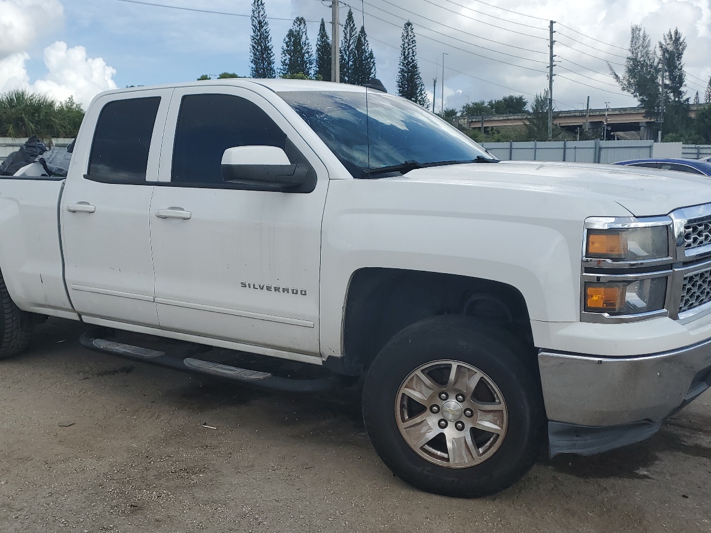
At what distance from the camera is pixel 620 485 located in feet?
12.0

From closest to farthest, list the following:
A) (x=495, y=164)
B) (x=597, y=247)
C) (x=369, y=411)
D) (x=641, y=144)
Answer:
(x=597, y=247), (x=369, y=411), (x=495, y=164), (x=641, y=144)

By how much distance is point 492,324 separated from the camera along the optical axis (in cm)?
344

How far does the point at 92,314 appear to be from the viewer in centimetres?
483

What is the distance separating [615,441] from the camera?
3.23 metres

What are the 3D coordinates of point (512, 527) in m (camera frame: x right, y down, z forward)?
(0.68, 1.13, 3.24)

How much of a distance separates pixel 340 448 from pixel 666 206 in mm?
2077

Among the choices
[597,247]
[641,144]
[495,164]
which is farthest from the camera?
[641,144]

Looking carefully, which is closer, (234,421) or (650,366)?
(650,366)

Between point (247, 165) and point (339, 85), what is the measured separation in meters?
1.33

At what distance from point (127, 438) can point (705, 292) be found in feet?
10.2

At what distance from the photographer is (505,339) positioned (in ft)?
10.9

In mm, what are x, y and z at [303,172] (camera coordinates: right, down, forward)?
(-257, -463, 3695)

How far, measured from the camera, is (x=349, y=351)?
378 cm

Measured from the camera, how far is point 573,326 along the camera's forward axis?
10.0 feet

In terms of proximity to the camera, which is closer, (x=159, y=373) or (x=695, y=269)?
(x=695, y=269)

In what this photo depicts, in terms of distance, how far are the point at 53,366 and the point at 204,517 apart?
114 inches

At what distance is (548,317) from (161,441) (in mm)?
2309

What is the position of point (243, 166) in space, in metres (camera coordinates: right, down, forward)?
(-0.54, -0.48, 3.58)

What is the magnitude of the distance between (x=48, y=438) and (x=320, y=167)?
2.23 metres

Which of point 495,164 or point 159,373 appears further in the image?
point 159,373

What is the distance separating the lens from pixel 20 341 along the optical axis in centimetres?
559

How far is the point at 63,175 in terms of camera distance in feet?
17.3
